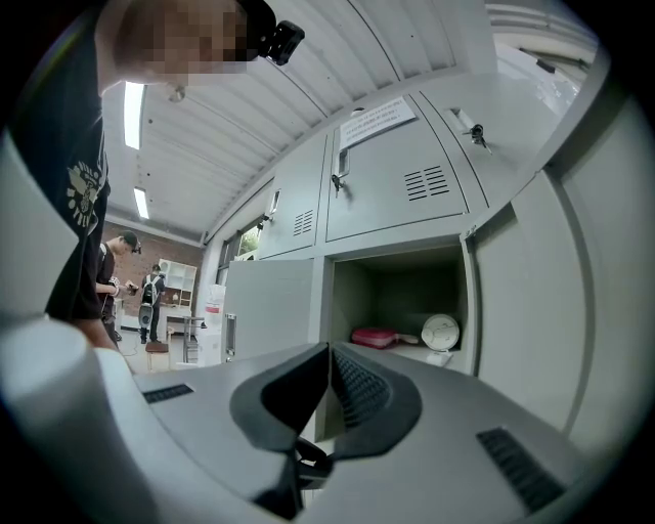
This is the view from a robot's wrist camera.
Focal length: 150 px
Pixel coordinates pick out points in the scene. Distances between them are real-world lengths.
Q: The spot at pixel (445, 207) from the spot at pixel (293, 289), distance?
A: 32.3 cm
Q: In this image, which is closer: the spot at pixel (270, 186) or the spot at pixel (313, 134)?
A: The spot at pixel (313, 134)
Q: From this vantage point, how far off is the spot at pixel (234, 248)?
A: 298.0 cm
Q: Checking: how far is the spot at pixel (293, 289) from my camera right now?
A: 33.3 cm
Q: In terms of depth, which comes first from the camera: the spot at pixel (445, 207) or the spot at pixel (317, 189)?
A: The spot at pixel (445, 207)
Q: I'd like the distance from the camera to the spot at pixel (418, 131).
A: 23.8 cm
